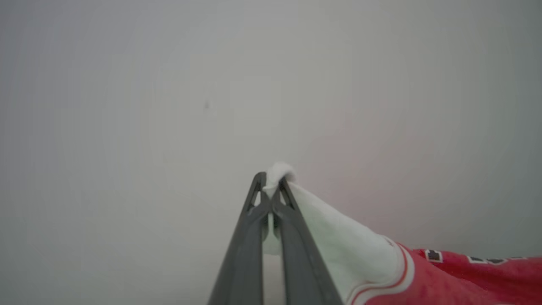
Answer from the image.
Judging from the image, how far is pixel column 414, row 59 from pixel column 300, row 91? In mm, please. 145mm
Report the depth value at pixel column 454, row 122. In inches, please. 10.0in
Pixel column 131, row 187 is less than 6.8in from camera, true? no
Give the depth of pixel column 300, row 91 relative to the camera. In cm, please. 25.1cm
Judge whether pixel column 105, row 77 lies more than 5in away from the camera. yes
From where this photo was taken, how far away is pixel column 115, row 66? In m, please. 0.272m
